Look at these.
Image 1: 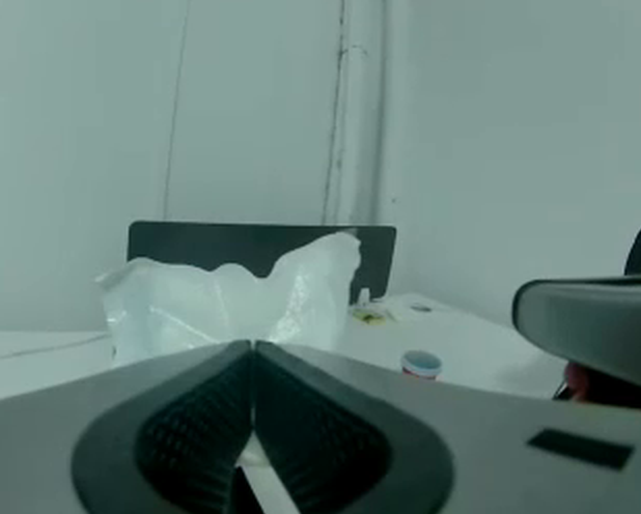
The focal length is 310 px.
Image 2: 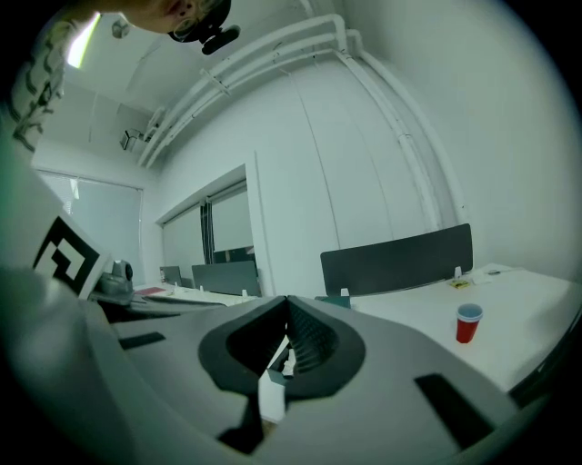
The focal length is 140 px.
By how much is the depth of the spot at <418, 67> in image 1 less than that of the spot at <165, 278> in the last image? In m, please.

0.39 meters

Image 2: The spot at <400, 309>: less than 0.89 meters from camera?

yes

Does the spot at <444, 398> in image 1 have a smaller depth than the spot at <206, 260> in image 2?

yes

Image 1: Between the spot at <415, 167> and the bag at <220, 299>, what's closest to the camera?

the bag at <220, 299>

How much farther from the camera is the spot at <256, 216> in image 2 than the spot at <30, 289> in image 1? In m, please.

0.43 meters

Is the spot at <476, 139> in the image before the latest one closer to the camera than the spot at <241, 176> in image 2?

yes

